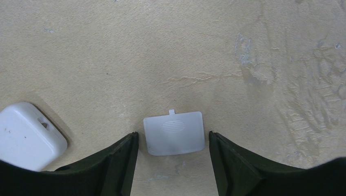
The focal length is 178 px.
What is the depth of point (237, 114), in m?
0.149
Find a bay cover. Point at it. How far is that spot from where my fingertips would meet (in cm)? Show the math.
Where the fingertips would meet: at (173, 132), depth ≈ 14.8 cm
Bay cover: at (173, 133), depth ≈ 14.4 cm
Forward = object depth - fingertip depth = 14.4 - 14.8 = -0.4 cm
Right of the fingertips ≈ 0.0 cm
Down from the fingertips ≈ 0.1 cm
Distance = sqrt(forward^2 + right^2 + down^2) = sqrt((-0.4)^2 + 0.0^2 + 0.1^2) = 0.4 cm
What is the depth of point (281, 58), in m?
0.138
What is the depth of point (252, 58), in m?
0.139
